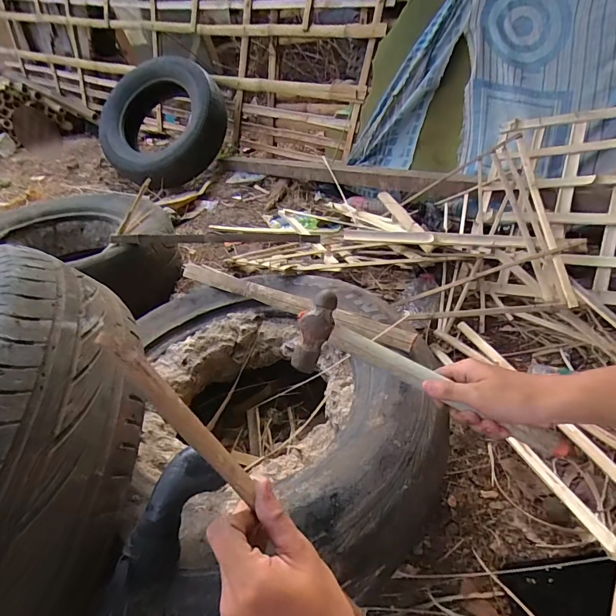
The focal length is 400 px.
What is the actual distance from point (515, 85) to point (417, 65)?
1.097 ft

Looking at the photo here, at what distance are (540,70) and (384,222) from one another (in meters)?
0.704

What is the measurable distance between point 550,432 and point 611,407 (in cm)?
5.9

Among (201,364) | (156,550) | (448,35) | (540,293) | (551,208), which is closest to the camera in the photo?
(156,550)

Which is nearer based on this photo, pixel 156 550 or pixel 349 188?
pixel 156 550

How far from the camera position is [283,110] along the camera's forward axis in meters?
1.903

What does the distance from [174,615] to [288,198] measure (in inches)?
56.64

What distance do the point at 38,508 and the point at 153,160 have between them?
5.874ft

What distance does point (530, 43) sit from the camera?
1.276 meters

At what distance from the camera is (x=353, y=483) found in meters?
0.421

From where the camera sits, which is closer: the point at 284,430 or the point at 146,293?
the point at 284,430

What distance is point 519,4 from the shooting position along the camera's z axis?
1.289m

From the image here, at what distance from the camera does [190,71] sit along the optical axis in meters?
1.934

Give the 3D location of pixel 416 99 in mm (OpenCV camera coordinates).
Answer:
(388, -746, 1430)

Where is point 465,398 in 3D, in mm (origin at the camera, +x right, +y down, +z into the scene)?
(156, 89, 394)

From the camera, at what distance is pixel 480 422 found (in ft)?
1.337

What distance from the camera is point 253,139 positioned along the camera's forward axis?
208.3 centimetres

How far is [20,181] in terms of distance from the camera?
2189 millimetres

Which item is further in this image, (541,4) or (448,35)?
(448,35)

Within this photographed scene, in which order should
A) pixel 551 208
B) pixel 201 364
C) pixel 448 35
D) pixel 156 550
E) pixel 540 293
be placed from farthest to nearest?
pixel 448 35, pixel 551 208, pixel 540 293, pixel 201 364, pixel 156 550

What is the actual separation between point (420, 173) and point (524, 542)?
104.9cm

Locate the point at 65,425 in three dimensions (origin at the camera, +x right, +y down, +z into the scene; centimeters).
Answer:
(-22.0, 10.7, 36.3)

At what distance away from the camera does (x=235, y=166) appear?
6.444 ft
